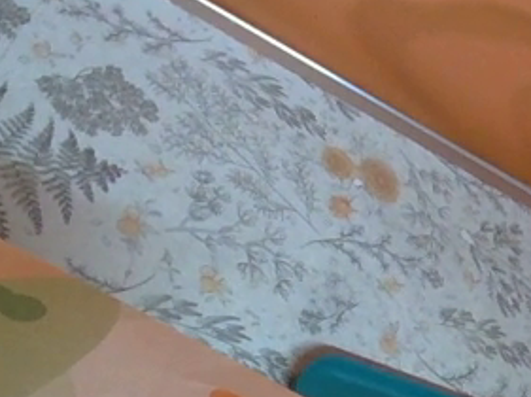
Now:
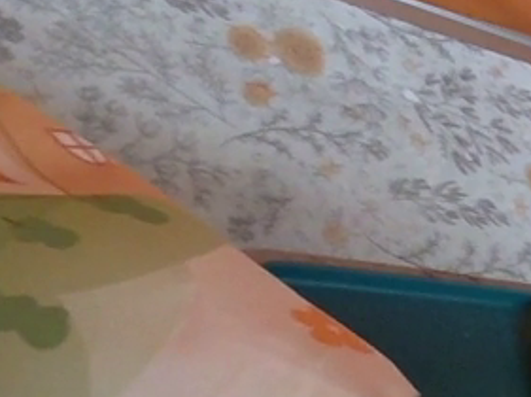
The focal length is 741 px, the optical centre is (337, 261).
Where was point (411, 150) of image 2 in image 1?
[462, 284]
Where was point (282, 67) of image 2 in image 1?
[363, 189]
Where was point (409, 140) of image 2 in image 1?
[461, 276]
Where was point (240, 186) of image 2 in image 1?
[315, 284]
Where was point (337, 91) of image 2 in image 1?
[406, 220]
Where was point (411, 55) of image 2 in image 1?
[471, 202]
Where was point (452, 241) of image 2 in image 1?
[488, 373]
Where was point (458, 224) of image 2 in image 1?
[495, 359]
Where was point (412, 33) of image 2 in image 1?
[474, 184]
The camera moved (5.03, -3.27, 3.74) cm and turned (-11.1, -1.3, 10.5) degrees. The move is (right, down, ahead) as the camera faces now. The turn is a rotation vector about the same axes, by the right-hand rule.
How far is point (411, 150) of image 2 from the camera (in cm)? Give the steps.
In image 1: (462, 284)
Lens distortion: small
Corrected for the turn = (462, 284) rotated by (11.1, 1.3, -10.5) degrees = (470, 115)
Parallax in x = 470 − 411 = 59 px
Pixels from centre = 470 − 337 = 133 px
Depth = (focal length × move right − pixels from centre × move ahead) ÷ parallax = (741 × 5.03 − 133 × 3.74) ÷ 59 = (3727.23 − 497.42) ÷ 59 = 3229.81 ÷ 59 = 54.7 cm
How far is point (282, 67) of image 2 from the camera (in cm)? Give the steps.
In image 1: (363, 189)
Lens distortion: small
Corrected for the turn = (363, 189) rotated by (11.1, 1.3, -10.5) degrees = (354, 35)
Parallax in x = 354 − 282 = 72 px
Pixels from centre = 354 − 337 = 17 px
Depth = (focal length × move right − pixels from centre × move ahead) ÷ parallax = (741 × 5.03 − 17 × 3.74) ÷ 72 = (3727.23 − 63.58) ÷ 72 = 3663.65 ÷ 72 = 50.9 cm
